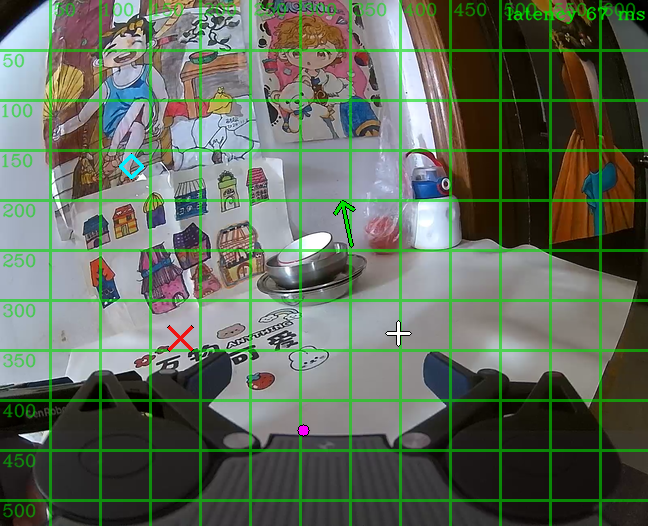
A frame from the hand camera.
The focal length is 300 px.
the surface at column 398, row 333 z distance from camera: 30.9 cm
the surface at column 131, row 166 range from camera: 37.2 cm
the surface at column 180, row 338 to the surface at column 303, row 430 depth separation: 17.2 cm
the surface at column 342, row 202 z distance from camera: 57.7 cm
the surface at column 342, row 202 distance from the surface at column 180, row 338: 38.7 cm
